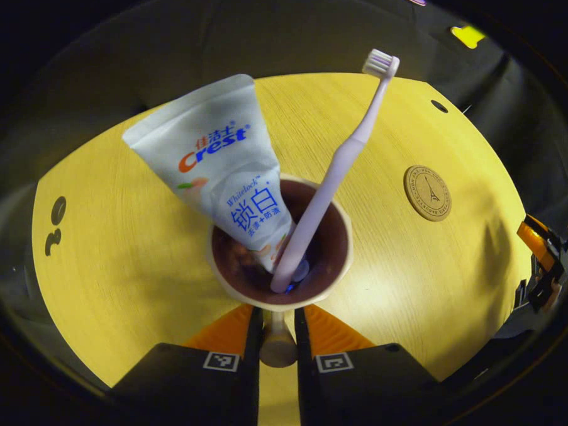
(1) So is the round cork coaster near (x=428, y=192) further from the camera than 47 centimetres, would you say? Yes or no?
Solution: No.
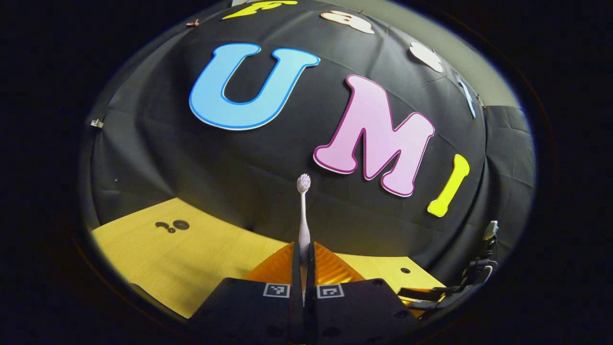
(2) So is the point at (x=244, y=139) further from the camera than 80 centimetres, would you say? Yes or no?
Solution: No.
